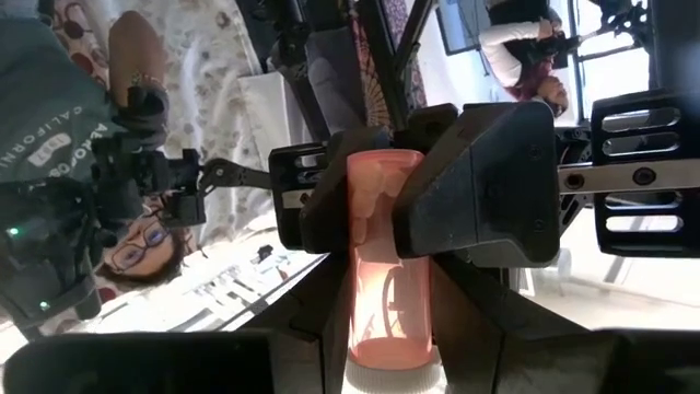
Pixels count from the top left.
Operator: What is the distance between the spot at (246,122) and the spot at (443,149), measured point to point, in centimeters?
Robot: 224.0
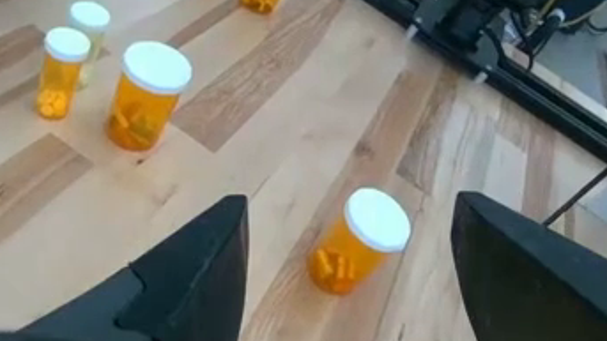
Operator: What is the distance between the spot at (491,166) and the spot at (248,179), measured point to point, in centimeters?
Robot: 30.0
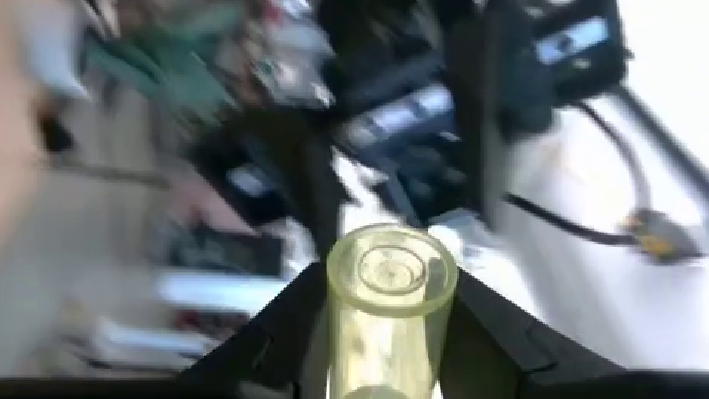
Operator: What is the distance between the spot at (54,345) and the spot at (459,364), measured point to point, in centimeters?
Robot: 360.4
